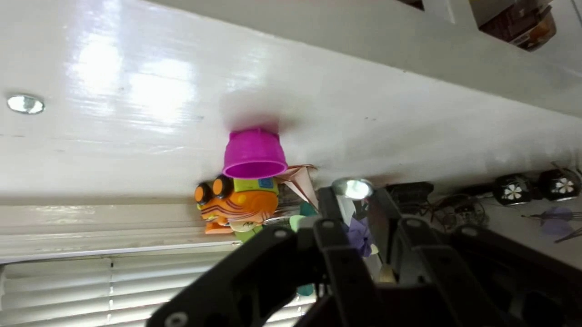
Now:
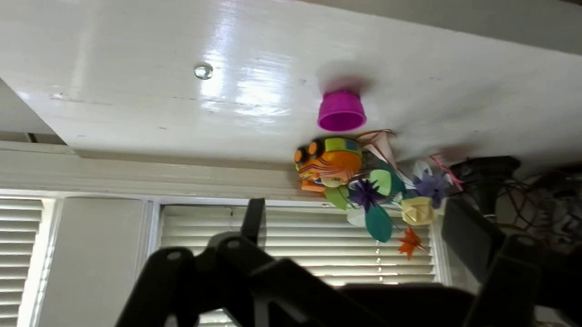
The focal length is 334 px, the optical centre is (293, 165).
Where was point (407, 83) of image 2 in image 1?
[338, 122]
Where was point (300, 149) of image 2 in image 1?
[202, 185]
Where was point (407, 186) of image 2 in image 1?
hidden
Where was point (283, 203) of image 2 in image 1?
[183, 246]
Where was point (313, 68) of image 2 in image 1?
[214, 103]
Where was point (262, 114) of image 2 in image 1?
[143, 152]
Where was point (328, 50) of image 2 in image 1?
[236, 83]
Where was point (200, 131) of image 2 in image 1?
[48, 171]
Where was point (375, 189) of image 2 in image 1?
hidden
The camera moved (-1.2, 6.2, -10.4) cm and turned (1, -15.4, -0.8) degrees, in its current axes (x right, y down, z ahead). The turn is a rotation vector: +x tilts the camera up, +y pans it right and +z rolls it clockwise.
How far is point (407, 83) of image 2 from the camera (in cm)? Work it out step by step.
Same point in image 1: (338, 122)
Lens distortion: small
Corrected for the turn = (338, 122) rotated by (-1, 15.4, 0.8) degrees = (436, 126)
Parallax in y = 126 − 83 = 43 px
Pixels from centre = 126 − 165 = -39 px
Depth = (focal length × move down − pixels from centre × move ahead) / parallax = (334 × 6.2 − (-39) × (-10.4)) / 43 = (2070.8 − 405.6) / 43 = 1665.2 / 43 = 38.7 cm
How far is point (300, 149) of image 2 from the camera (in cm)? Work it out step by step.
Same point in image 1: (202, 185)
Lens distortion: small
Corrected for the turn = (202, 185) rotated by (-1, 15.4, 0.8) degrees = (294, 189)
Parallax in y = 189 − 149 = 40 px
Pixels from centre = 189 − 165 = 24 px
Depth = (focal length × move down − pixels from centre × move ahead) / parallax = (334 × 6.2 − 24 × (-10.4)) / 40 = (2070.8 − (-249.6)) / 40 = 2320.4 / 40 = 58.0 cm
